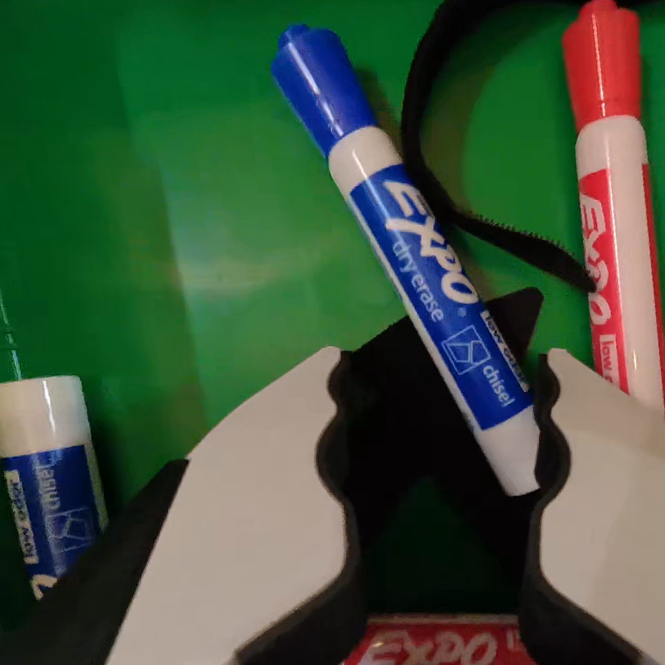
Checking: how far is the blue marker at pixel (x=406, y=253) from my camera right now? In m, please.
Looks like 0.126m.
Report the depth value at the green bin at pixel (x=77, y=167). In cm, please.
Somewhere near 16.1cm.
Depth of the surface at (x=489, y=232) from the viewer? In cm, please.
I'd say 13.8cm.
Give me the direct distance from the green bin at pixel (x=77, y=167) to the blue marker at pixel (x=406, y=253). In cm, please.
Around 8.8cm.
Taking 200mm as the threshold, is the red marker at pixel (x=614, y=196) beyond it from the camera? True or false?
False
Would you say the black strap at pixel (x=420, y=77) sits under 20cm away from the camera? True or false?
True
